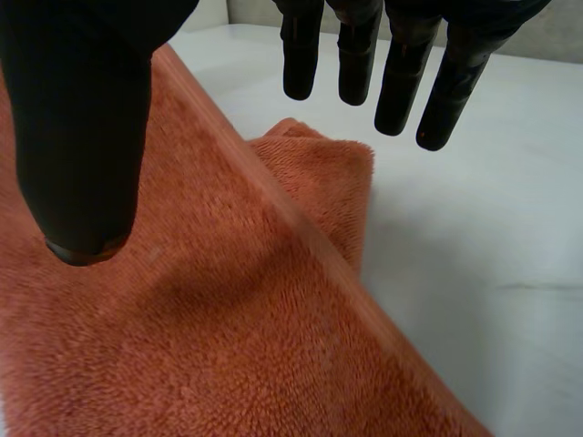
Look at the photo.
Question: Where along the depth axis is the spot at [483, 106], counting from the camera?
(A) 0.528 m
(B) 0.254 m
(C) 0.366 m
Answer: C

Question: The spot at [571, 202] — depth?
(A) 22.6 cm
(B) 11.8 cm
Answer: A

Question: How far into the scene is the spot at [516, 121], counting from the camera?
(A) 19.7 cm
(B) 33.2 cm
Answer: B

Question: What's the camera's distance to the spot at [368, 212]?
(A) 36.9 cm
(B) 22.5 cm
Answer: B

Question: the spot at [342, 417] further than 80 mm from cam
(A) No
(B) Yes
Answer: B

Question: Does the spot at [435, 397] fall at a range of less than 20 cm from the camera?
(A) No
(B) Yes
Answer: B

